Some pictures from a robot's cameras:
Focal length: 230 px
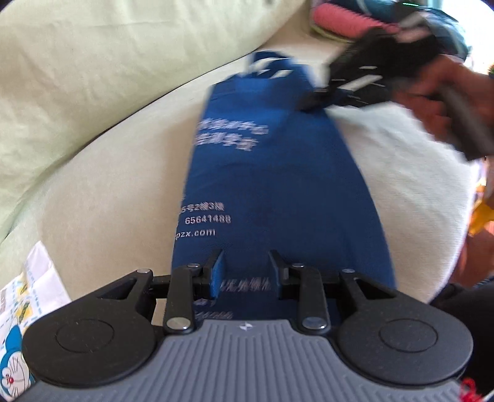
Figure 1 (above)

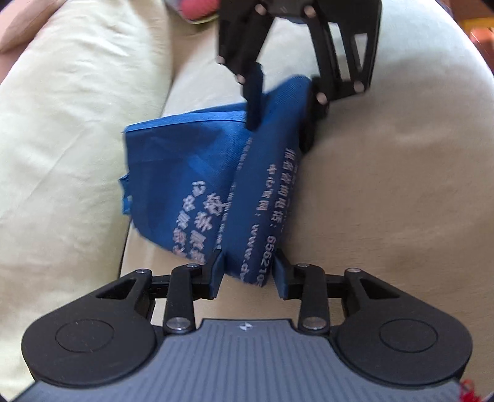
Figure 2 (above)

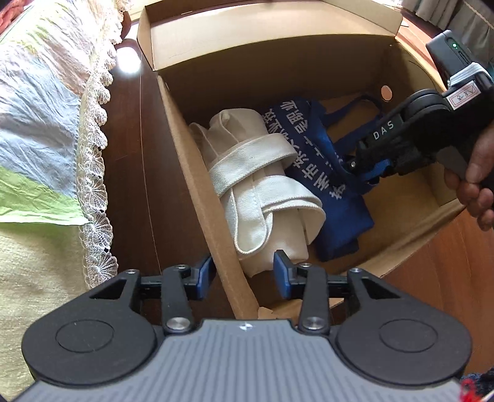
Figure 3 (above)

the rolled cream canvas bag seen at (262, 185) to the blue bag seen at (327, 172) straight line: 3.1 inches
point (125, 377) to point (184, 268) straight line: 2.5 inches
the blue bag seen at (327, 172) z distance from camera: 8.9 inches
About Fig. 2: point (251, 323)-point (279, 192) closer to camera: Point (251, 323)
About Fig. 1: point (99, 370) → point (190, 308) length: 1.5 inches
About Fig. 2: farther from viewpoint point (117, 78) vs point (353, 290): Point (117, 78)
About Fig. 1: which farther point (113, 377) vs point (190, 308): Point (190, 308)
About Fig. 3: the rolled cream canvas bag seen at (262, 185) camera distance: 7.5 inches
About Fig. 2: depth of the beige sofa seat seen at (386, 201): 4.9 inches
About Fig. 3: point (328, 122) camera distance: 10.9 inches
